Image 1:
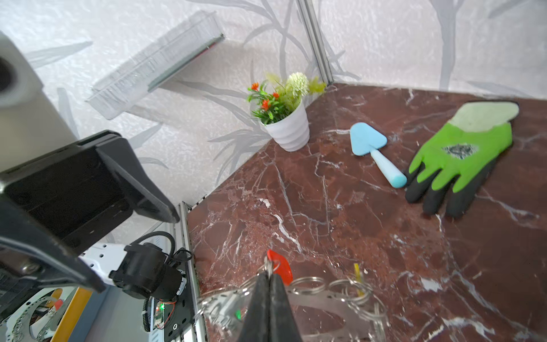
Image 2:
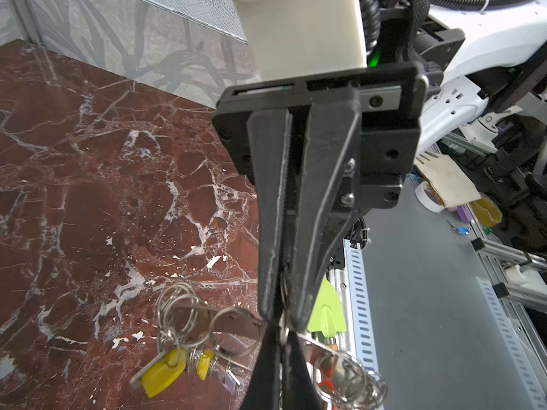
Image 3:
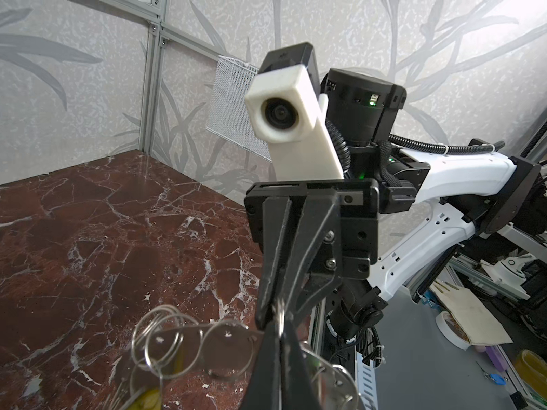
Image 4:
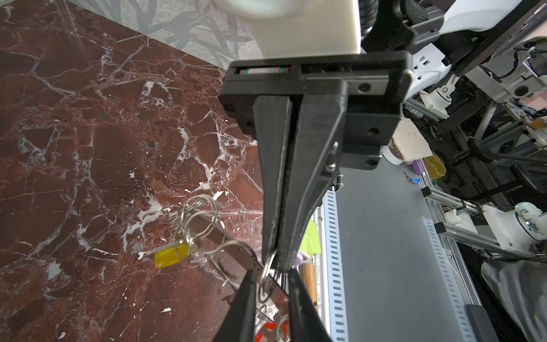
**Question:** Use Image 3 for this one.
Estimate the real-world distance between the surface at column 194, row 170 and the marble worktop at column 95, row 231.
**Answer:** ~40.2cm.

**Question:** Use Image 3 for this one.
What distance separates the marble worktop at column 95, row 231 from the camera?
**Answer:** ~49.3cm.

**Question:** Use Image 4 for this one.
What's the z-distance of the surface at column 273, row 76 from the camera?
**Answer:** ~10.7cm.

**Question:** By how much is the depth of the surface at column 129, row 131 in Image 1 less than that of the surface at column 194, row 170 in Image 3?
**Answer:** 26.7cm.

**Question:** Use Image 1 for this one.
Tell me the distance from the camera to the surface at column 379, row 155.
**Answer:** ~40.2cm.

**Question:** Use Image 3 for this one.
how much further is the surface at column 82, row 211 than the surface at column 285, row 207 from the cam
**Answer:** ~36.5cm.

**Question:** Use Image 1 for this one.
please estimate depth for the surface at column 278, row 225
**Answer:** ~44.3cm.

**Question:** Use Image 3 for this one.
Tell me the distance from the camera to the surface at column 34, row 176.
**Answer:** ~54.6cm.

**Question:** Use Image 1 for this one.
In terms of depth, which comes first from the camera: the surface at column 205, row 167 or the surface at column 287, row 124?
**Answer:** The surface at column 287, row 124.

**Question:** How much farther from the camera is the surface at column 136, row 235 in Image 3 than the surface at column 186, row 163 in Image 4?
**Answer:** 11.1cm.

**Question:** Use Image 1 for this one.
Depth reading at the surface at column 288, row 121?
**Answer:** ~49.9cm.

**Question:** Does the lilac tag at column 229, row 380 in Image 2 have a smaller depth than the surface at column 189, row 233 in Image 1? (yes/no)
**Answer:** Yes.

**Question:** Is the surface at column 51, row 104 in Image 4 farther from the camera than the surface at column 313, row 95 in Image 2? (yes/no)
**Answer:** Yes.

